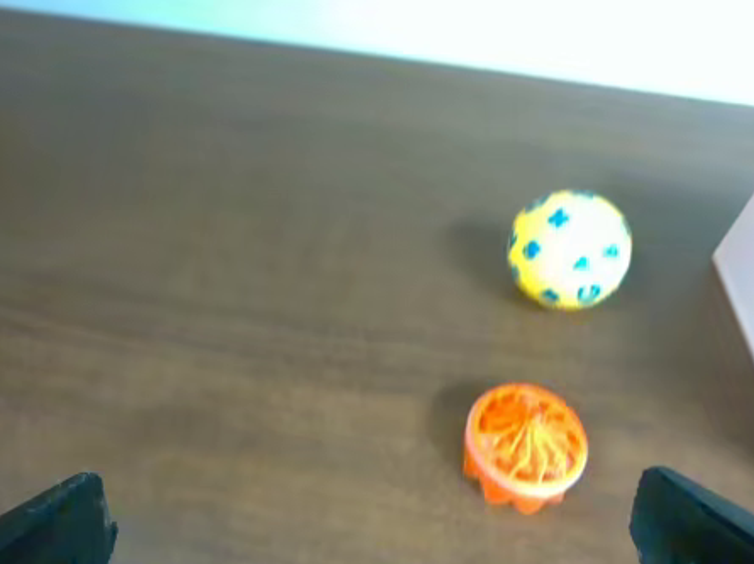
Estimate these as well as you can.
Between the orange ridged disc and the ball, which is further from where the shot was taken?
=> the ball
What does the orange ridged disc measure across? (Unit: inches)
=> 2.0 inches
Quick check: width of the ball? (Unit: inches)
=> 2.5 inches
